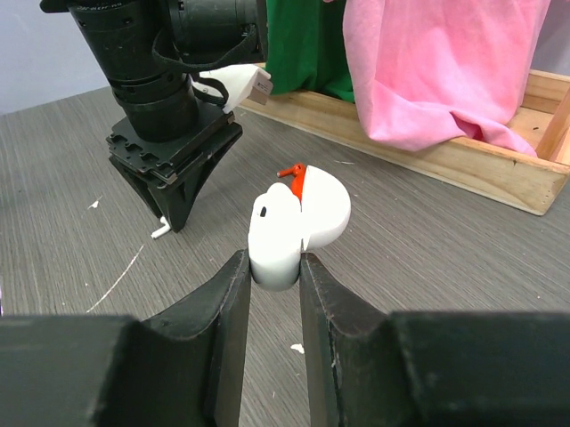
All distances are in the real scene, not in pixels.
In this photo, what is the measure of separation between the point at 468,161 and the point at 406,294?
16.5 centimetres

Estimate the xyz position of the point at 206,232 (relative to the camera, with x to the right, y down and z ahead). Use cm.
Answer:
(-7.4, 1.5, 35.1)

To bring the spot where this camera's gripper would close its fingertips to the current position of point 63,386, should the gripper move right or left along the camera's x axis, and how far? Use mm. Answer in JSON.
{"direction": "left", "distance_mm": 17}

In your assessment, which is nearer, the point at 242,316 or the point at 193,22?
the point at 242,316

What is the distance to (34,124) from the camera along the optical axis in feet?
1.743

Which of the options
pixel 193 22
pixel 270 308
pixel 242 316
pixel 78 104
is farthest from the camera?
pixel 78 104

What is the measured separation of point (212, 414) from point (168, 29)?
22.2 centimetres

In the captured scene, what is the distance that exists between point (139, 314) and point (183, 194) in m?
0.111

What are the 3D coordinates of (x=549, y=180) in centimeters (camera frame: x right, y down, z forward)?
(24.8, -3.5, 31.9)

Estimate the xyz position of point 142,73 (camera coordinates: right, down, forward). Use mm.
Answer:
(-92, -96, 232)

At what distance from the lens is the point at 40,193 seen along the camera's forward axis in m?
0.409

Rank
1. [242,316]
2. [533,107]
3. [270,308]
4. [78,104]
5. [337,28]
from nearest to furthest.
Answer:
[242,316]
[270,308]
[337,28]
[533,107]
[78,104]

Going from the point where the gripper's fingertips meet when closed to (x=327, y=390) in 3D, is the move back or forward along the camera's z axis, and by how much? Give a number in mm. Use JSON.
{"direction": "back", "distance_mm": 87}

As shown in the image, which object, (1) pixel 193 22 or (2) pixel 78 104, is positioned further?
(2) pixel 78 104

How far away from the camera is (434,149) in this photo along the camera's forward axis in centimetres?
37.4

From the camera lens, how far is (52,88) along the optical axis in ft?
2.032

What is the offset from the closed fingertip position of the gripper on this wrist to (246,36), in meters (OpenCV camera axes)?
(-0.018, -0.127, 0.061)

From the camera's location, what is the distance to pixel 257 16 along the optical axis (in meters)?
0.204

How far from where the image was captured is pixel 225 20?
0.205 metres

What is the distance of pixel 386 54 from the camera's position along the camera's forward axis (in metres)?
0.384

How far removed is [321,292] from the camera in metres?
0.096

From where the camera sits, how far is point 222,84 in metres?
0.309

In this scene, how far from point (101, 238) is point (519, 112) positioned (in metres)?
0.549

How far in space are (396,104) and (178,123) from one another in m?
0.218

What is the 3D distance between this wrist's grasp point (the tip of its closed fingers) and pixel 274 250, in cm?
2.3

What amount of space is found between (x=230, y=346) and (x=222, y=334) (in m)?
0.013

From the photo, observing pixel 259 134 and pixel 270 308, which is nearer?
pixel 270 308
